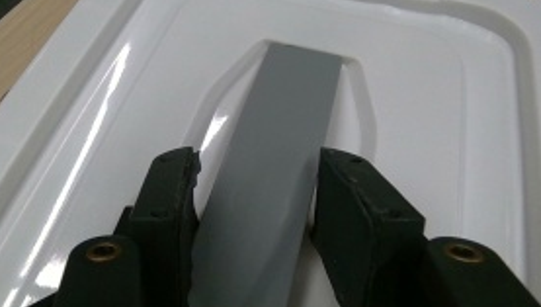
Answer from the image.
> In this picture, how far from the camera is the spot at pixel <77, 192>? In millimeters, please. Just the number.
155
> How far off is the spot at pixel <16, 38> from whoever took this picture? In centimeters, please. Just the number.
31.8
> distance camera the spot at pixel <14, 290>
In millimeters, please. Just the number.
124
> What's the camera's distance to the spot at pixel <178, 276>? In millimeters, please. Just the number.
76
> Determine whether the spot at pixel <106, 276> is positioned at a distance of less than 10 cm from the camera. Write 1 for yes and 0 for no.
1
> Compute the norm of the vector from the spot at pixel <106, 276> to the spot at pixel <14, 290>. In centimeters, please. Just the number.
8.8
